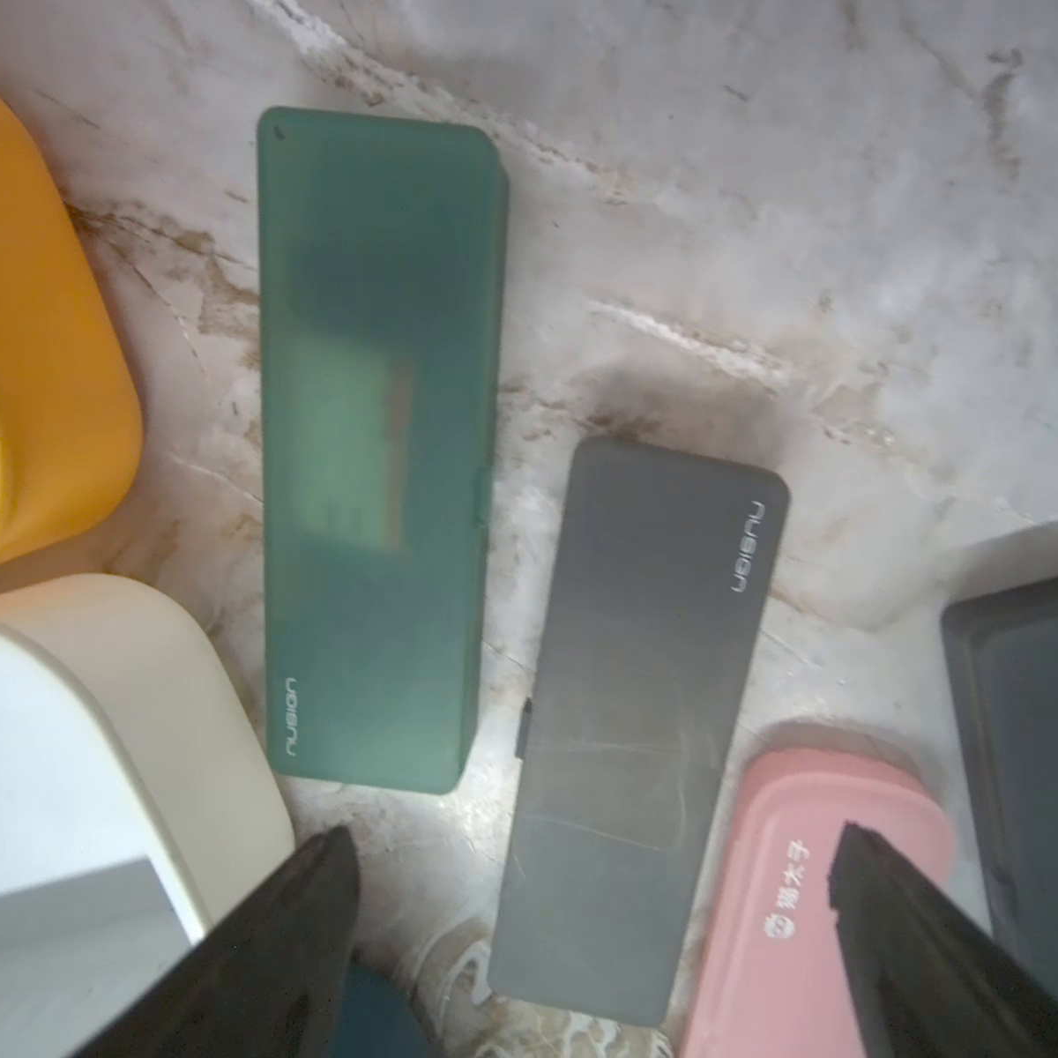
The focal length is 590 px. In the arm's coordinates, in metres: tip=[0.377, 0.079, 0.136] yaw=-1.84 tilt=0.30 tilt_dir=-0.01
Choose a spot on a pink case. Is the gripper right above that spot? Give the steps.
Pink case: at (771, 1008)
Going straight down, the gripper lands at: (625, 633)
Gap right in the image ≈ 0.059 m
Gap up in the image ≈ -0.146 m
Image right, in the arm's axes = (cos(yaw), sin(yaw)) = (cos(-1.84), sin(-1.84)) = (-0.266, -0.964)
Image up, in the arm's axes = (-sin(yaw), cos(yaw)) = (0.964, -0.266)
Move = gap right * image right + gap up * image up = 0.059 * (-0.266, -0.964) + (-0.146) * (0.964, -0.266) = (-0.156, -0.018) m
Target = tip + move = (0.377, 0.079) + (-0.156, -0.018) = (0.221, 0.061) m
Distance to move = sqrt((-0.156)^2 + (-0.018)^2) = 0.157 m
Lined up (within 0.02 m)? 0.157 >= 0.02, so no
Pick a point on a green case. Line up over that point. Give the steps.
Green case: at (383, 200)
Going straight down, the gripper lands at: (625, 633)
Gap right in the image ≈ -0.071 m
Gap up in the image ≈ 0.122 m
Image right, in the arm's axes = (cos(yaw), sin(yaw)) = (cos(-1.84), sin(-1.84)) = (-0.266, -0.964)
Image up, in the arm's axes = (-sin(yaw), cos(yaw)) = (0.964, -0.266)
Move = gap right * image right + gap up * image up = -0.071 * (-0.266, -0.964) + 0.122 * (0.964, -0.266) = (0.136, 0.036) m
Target = tip + move = (0.377, 0.079) + (0.136, 0.036) = (0.513, 0.115) m
Distance to move = sqrt(0.136^2 + 0.036^2) = 0.141 m
Lined up to begin with (within 0.02 m)? 0.141 >= 0.02, so no
